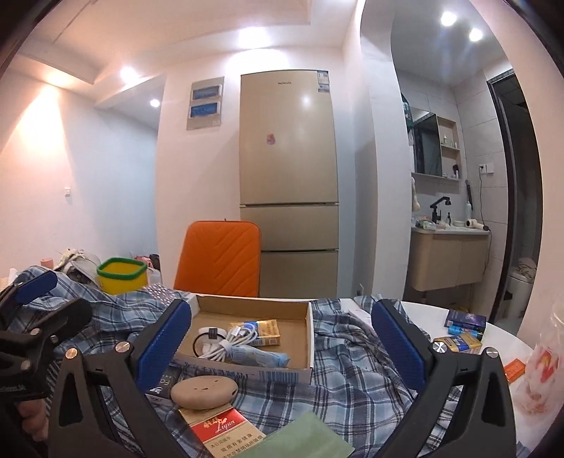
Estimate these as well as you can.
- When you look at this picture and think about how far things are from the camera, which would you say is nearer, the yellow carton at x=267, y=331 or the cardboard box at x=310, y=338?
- the cardboard box
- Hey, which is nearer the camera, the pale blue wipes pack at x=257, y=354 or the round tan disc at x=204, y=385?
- the round tan disc
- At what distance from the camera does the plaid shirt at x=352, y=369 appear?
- ~0.248 m
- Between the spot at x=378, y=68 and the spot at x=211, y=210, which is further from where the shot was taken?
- the spot at x=211, y=210
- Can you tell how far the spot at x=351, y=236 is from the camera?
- ~1.650 m
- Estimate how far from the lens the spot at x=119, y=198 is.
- ~2.457 m
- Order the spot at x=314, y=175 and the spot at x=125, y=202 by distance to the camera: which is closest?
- the spot at x=314, y=175
